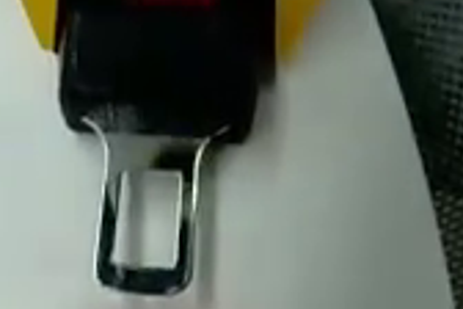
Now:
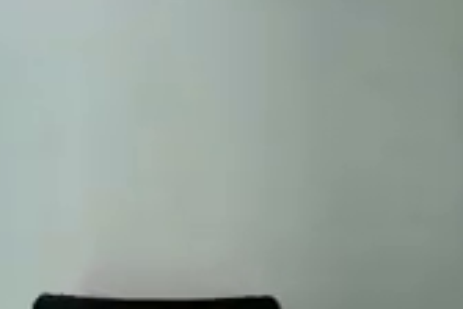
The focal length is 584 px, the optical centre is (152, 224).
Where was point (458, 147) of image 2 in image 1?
[17, 171]
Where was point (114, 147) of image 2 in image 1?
out of view
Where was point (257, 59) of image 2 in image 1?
out of view
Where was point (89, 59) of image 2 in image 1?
out of view
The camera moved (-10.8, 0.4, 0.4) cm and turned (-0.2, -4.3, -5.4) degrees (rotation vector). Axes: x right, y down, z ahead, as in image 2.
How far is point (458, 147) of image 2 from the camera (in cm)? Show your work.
Match in image 1: (17, 171)
Lens distortion: too large to triangulate
Depth by eye ≈ 14.7 cm
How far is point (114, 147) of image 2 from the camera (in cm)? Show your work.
Match in image 1: out of view, so can't triangulate
Depth by eye ≈ 15.3 cm
